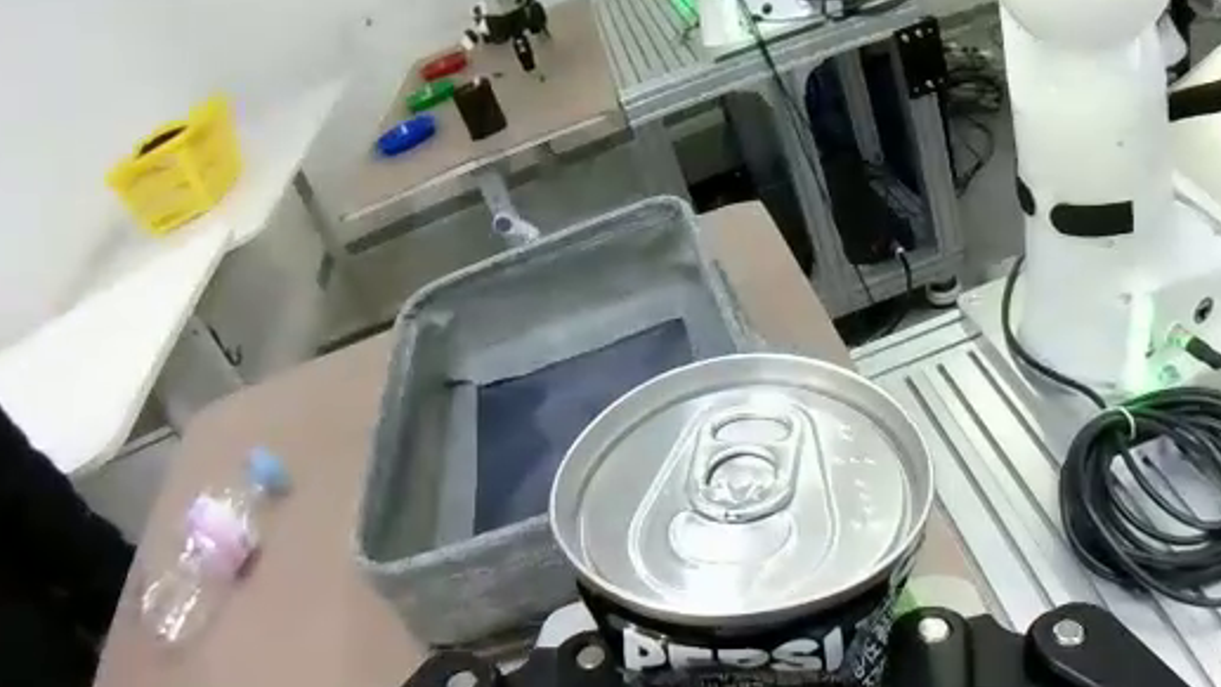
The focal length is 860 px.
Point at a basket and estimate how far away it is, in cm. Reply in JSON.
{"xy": [180, 173], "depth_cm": 159.3}
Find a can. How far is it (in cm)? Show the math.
Location: (742, 508)
Endpoints: (554, 532), (924, 523)
Apparent size = √((924 - 554)² + (532 - 523)²) = 370 px
Actual size ≈ 4.9 cm
Depth = focal length × actual size / apparent size = 860 × 4.9 / 370 = 11.4 cm
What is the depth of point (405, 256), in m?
3.088
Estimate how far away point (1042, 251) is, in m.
0.581
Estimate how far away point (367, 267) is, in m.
3.110
